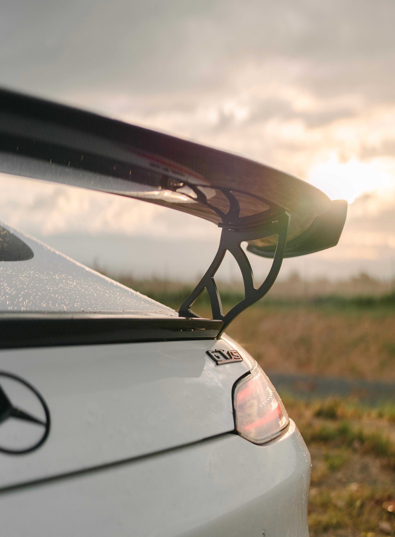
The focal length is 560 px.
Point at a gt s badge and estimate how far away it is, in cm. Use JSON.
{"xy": [224, 356], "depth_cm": 106.8}
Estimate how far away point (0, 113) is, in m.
0.80
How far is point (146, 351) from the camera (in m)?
0.95
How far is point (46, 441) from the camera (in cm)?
77.8
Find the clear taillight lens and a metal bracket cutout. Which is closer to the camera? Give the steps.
Clear taillight lens: pixel (258, 408), depth ~ 105.2 cm
Metal bracket cutout: pixel (244, 265), depth ~ 118.1 cm
Compare the depths: 105.2 < 118.1
Closer: clear taillight lens
